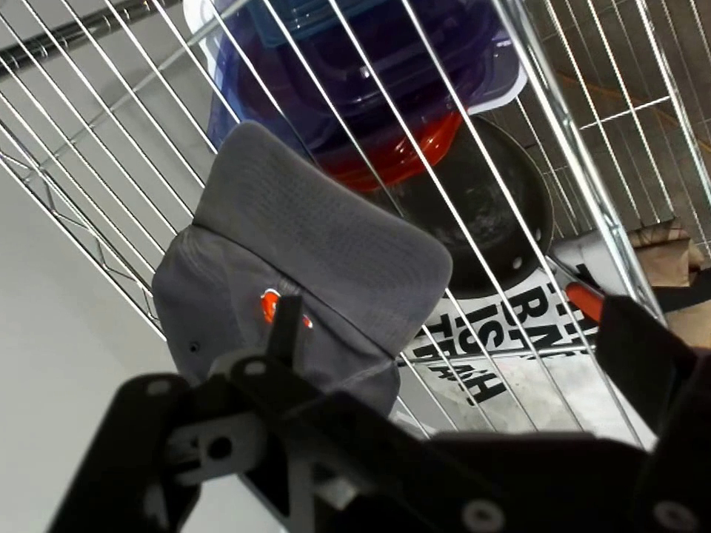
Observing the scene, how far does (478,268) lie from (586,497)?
0.601 m

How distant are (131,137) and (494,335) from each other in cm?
52.5

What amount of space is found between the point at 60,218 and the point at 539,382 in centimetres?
57.6

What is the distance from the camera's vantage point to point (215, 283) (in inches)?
13.33

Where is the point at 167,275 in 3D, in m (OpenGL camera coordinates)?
(-0.125, -0.006, -0.360)

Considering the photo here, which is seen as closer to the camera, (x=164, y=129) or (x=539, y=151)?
(x=539, y=151)

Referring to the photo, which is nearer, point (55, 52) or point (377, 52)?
point (377, 52)

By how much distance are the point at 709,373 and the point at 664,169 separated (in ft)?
4.208

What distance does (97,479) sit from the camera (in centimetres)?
8.4

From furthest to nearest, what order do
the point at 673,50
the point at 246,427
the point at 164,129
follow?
1. the point at 673,50
2. the point at 164,129
3. the point at 246,427

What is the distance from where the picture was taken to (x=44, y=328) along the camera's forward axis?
1.976ft

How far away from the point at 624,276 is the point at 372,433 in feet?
0.707

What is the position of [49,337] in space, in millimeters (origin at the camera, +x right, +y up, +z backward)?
(-342, -79, -606)

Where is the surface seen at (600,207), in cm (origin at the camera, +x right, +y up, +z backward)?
(11.2, 2.7, -24.8)

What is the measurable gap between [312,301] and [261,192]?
0.220 ft

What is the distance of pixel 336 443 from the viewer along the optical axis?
0.280 ft

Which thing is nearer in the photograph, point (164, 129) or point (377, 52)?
point (377, 52)

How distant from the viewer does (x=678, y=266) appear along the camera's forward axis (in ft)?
1.772

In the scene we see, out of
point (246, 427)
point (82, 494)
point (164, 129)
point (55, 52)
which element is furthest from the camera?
point (164, 129)

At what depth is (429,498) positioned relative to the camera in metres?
0.072

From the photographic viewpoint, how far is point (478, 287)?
0.673 m

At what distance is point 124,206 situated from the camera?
696 millimetres

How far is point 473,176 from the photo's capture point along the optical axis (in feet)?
1.983
